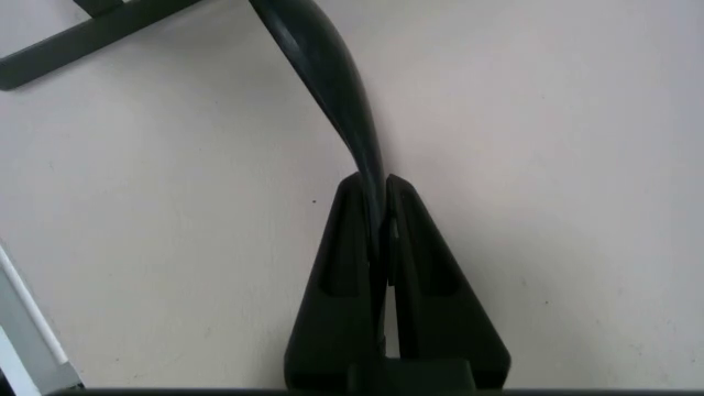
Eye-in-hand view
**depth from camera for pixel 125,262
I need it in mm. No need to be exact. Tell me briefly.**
Pixel 125,262 sits 140 mm from the camera.

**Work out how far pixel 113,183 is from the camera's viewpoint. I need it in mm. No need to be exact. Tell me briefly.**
The range from the camera to pixel 113,183 is 147 mm.

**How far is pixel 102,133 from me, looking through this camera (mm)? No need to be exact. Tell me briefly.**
From the lens, pixel 102,133 is about 151 mm away.

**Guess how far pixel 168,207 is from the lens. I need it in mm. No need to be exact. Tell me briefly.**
In this image, the depth of pixel 168,207 is roughly 144 mm.

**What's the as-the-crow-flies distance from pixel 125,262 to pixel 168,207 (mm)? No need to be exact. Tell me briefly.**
Going straight from pixel 125,262 to pixel 168,207 covers 26 mm.

